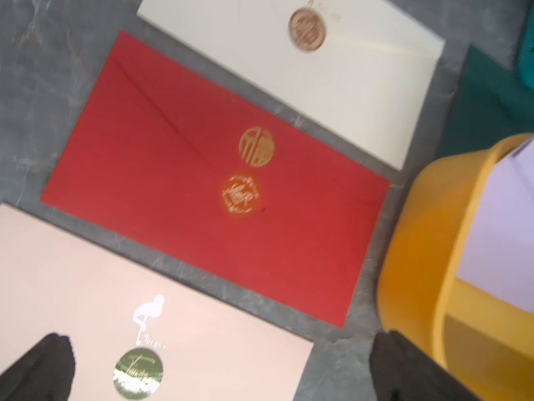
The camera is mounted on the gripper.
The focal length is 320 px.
> Sweeping your gaze from the left side of the picture, which of the round seal located at (305,25) or the green seal located at (138,369) would you notice later?
The round seal.
> Nudging the green seal located at (138,369) so it sits further from the image's vertical centre line means moving it which way, right or left?
Left.
